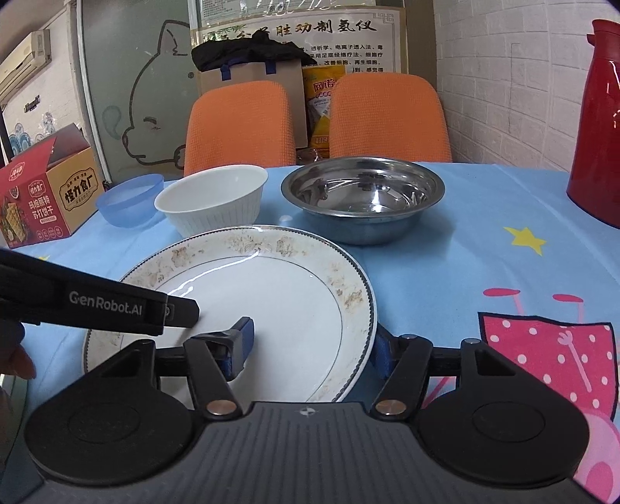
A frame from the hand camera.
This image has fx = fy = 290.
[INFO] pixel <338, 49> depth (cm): 100
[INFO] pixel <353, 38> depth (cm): 96
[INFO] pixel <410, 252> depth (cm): 22
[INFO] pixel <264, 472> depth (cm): 4
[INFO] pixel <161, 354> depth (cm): 8
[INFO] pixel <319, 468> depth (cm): 4
